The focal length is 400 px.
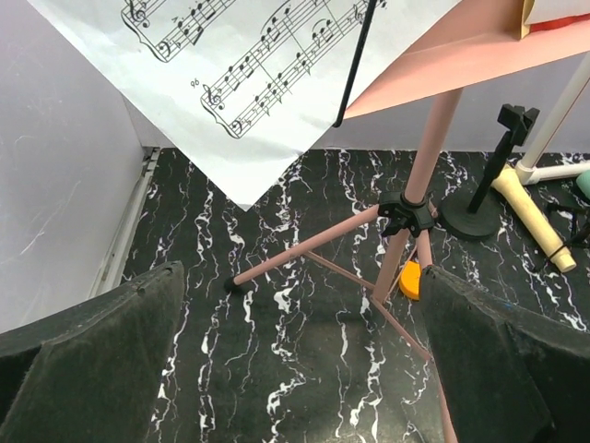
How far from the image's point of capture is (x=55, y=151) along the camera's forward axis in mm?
558

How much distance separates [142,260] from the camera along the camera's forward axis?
0.657 meters

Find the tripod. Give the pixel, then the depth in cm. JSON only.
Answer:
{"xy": [402, 217], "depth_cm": 39.6}

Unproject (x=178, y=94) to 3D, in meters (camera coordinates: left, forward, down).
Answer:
(0.046, 0.160, -0.050)

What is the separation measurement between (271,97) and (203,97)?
2.9cm

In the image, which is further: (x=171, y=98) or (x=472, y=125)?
(x=472, y=125)

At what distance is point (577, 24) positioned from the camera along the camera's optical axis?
0.224m

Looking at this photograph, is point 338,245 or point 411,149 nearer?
point 338,245

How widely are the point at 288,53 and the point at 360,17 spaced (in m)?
0.037

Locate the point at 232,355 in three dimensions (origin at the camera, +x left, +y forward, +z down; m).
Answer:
(0.087, 0.558, 0.188)

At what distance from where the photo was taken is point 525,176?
74.2cm

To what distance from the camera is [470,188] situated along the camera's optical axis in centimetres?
76.2

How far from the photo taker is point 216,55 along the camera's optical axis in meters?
0.161

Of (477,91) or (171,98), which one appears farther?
(477,91)

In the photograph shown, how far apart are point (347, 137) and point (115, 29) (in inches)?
27.58

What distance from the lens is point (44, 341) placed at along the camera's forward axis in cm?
7.7

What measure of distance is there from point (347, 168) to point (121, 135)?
0.434 meters

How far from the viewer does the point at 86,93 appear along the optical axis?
0.633m

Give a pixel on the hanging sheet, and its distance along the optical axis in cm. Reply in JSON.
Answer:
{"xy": [245, 65], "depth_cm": 16.6}
